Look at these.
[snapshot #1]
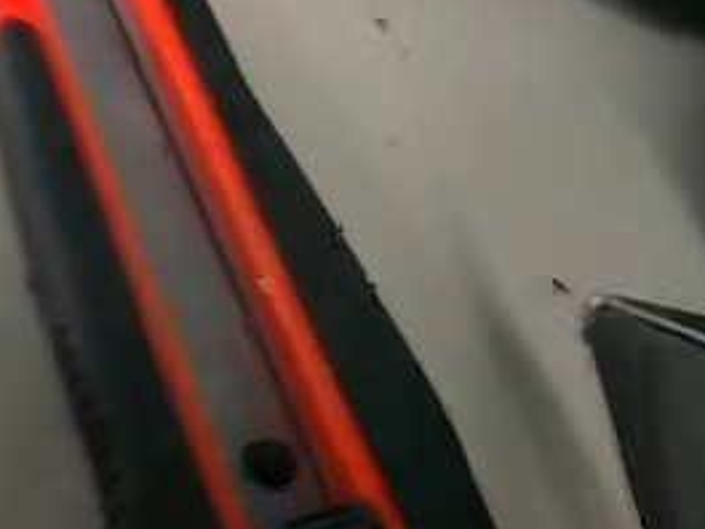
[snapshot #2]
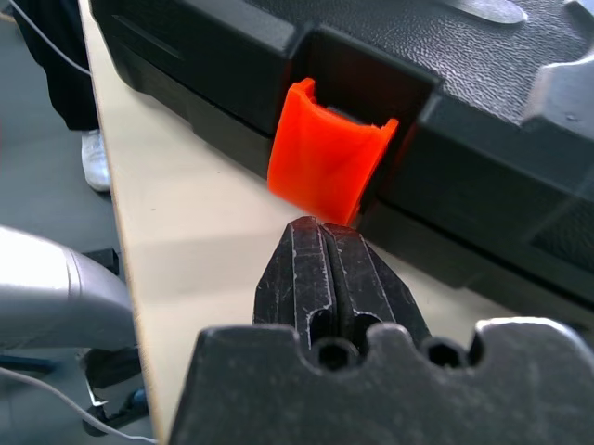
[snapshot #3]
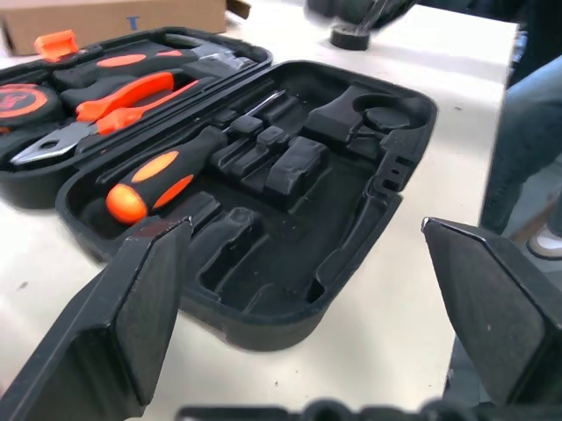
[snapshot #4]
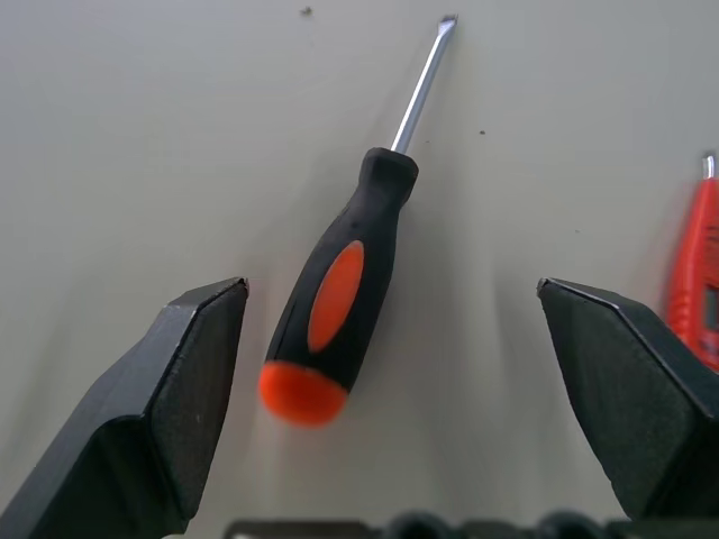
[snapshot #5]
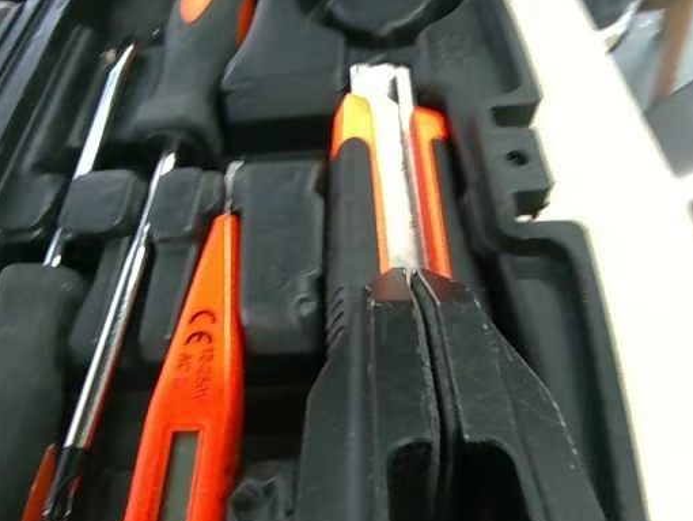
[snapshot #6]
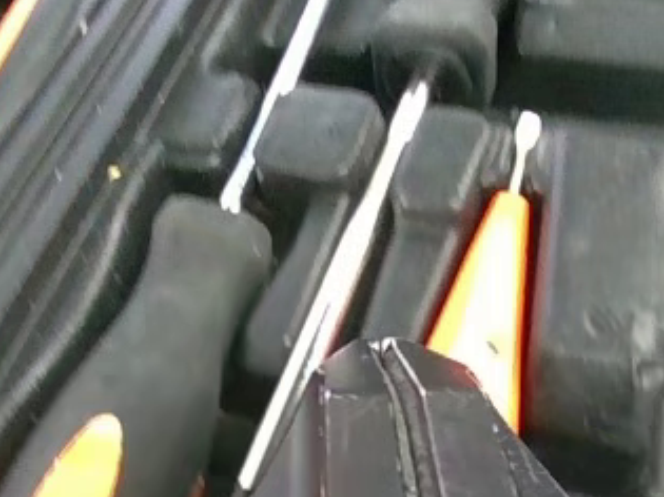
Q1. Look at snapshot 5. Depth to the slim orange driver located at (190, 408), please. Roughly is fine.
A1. 102 millimeters

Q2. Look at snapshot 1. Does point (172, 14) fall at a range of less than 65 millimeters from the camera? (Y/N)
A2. N

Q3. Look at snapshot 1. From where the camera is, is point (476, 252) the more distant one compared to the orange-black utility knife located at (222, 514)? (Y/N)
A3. Y

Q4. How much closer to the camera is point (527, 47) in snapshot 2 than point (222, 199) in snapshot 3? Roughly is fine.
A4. 102 millimeters

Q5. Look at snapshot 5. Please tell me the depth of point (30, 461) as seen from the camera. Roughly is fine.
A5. 104 millimeters

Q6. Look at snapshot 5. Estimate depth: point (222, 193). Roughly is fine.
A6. 135 millimeters

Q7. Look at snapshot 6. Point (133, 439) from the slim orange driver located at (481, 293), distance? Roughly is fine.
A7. 50 millimeters

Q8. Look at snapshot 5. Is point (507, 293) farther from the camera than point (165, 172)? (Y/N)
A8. N

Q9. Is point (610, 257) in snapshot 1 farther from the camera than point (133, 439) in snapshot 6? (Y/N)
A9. Y

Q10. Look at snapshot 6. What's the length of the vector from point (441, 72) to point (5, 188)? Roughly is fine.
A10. 75 millimeters

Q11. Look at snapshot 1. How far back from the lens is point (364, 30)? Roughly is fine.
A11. 148 millimeters

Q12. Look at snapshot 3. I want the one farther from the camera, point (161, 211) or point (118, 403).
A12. Point (161, 211)

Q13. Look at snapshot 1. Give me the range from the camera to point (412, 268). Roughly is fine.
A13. 131 millimeters

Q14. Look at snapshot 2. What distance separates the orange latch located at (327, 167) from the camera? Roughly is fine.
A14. 99 millimeters

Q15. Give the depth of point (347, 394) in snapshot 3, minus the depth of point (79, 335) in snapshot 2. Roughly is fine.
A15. -229 millimeters

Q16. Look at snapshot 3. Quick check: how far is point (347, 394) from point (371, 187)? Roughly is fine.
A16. 100 millimeters

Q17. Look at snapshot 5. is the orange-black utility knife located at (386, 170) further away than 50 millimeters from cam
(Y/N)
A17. Y

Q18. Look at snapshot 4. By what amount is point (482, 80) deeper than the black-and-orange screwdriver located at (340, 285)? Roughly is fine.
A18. 47 millimeters

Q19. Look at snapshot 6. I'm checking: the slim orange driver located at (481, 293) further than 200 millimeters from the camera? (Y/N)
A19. N

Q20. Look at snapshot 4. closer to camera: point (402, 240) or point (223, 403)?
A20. Point (223, 403)

